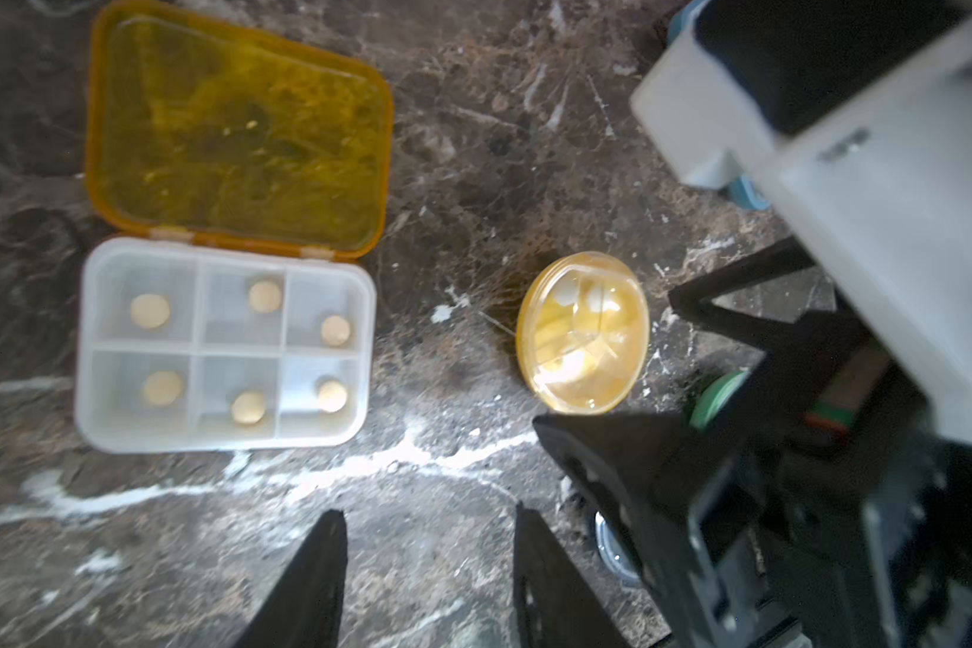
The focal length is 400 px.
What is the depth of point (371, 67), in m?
0.163
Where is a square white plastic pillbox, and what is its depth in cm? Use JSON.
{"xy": [230, 349], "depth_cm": 15.2}
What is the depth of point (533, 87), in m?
0.194
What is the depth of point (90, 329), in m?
0.125
